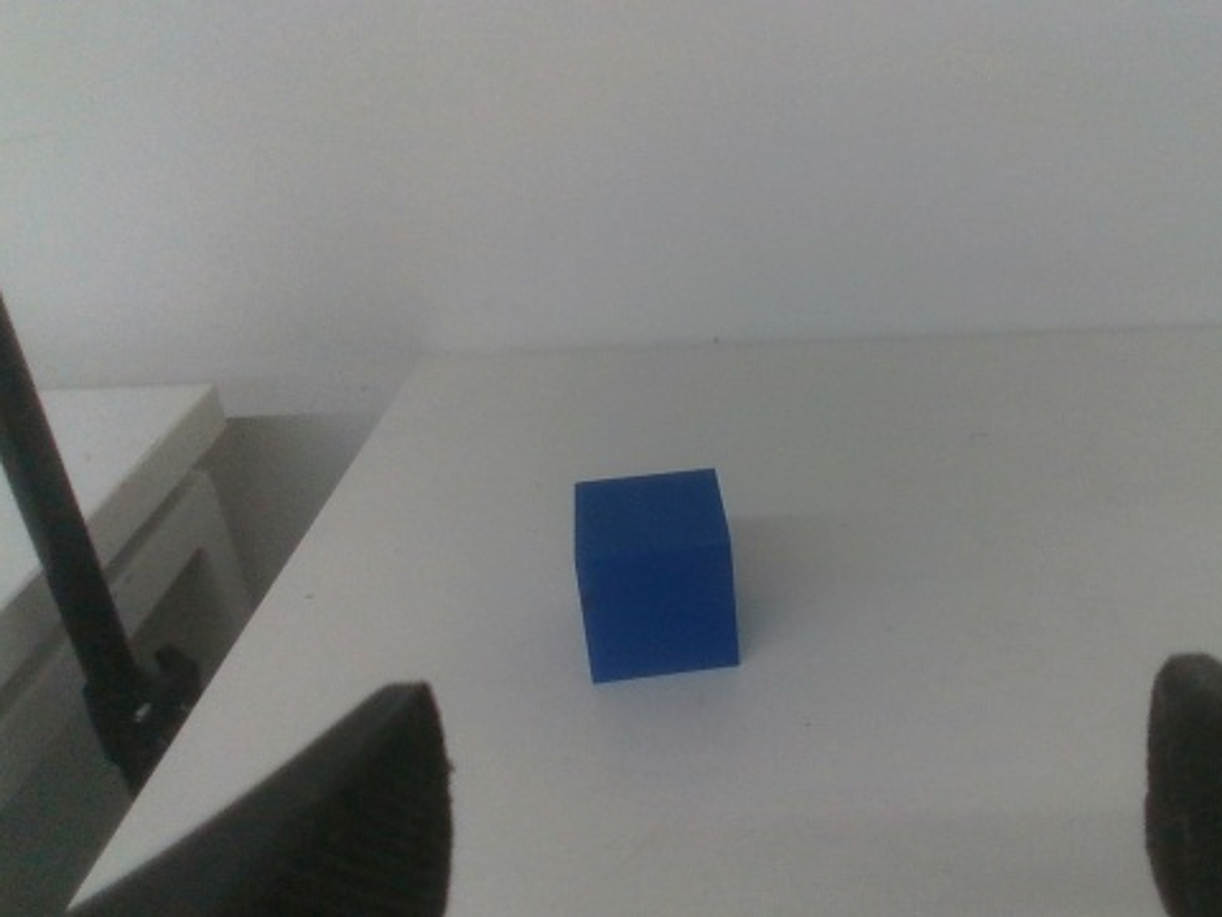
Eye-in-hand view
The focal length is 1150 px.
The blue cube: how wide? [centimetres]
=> 4.8
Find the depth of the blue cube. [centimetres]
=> 36.2
